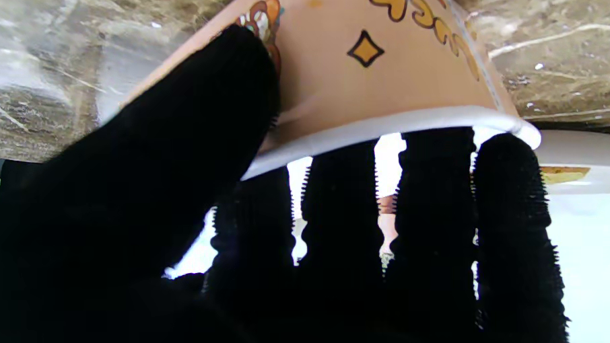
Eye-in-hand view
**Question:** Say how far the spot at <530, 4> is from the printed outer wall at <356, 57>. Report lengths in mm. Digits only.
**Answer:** 85

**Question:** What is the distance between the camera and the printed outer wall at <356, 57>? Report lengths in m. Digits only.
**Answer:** 0.09

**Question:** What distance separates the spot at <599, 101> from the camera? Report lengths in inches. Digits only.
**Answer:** 9

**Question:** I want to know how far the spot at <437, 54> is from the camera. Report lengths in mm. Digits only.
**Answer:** 95

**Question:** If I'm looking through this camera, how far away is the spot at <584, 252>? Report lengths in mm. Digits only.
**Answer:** 553

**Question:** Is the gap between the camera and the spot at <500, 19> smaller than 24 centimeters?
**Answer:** Yes

